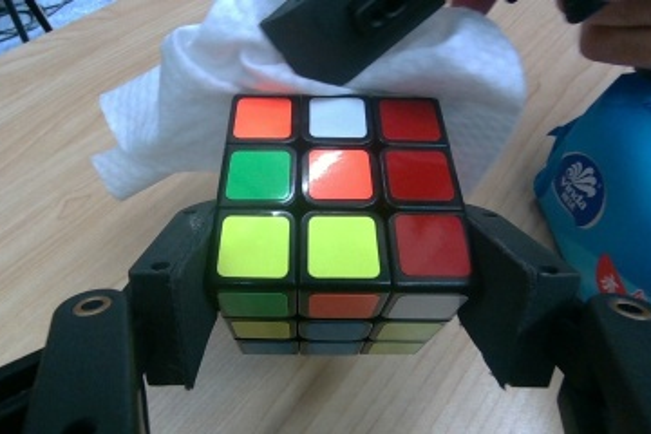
For someone facing the camera, would it be right to tell them the white tissue is on their left compared to the scrambled puzzle cube at (339,266)?
A: no
B: yes
Answer: B
Which edge should a side-to-side scan start from, left or right, if the white tissue is meant to come ahead of the scrambled puzzle cube at (339,266)?
A: left
B: right
Answer: B
